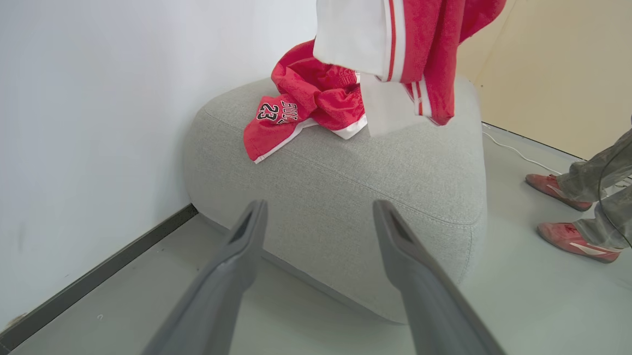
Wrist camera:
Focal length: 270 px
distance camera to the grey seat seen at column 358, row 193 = 386 mm.
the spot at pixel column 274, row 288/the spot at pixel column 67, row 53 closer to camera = The spot at pixel column 67, row 53.
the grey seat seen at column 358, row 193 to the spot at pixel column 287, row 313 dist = 318 mm.
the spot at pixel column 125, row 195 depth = 495 mm.
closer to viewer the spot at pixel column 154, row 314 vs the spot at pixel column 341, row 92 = The spot at pixel column 341, row 92.
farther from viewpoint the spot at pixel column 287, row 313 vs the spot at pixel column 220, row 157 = The spot at pixel column 287, row 313.
